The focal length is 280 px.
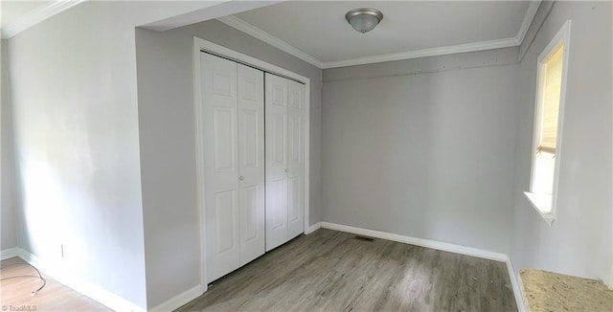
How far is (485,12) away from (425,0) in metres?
0.62

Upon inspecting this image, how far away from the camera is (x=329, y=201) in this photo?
165 inches

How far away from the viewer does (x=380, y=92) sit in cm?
370

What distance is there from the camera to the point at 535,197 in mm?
1985

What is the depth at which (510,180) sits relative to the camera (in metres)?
3.05

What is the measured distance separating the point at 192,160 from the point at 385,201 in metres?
2.53

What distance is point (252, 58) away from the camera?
2836 mm

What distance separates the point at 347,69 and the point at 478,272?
2831 mm

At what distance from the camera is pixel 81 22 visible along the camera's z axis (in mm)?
2184

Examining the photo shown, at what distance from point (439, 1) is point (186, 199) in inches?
98.1

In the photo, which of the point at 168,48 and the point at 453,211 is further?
the point at 453,211

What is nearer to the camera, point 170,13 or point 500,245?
point 170,13

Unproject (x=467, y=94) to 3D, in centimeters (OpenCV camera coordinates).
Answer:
(183, -70, 321)

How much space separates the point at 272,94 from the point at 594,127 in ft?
8.73

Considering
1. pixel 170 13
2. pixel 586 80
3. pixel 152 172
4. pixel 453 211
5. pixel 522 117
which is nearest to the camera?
pixel 586 80

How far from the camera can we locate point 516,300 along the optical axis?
93.4 inches

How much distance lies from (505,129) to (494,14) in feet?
4.11

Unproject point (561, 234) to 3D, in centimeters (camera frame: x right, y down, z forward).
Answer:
(123, 38, 137)

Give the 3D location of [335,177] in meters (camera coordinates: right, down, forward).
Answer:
(0.42, 0.31, 4.11)

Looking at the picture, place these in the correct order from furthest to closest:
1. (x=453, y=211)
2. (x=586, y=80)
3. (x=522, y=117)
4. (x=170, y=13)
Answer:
1. (x=453, y=211)
2. (x=522, y=117)
3. (x=170, y=13)
4. (x=586, y=80)

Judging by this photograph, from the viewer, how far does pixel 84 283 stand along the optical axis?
7.91ft

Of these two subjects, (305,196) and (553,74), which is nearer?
(553,74)

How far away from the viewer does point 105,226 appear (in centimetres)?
220
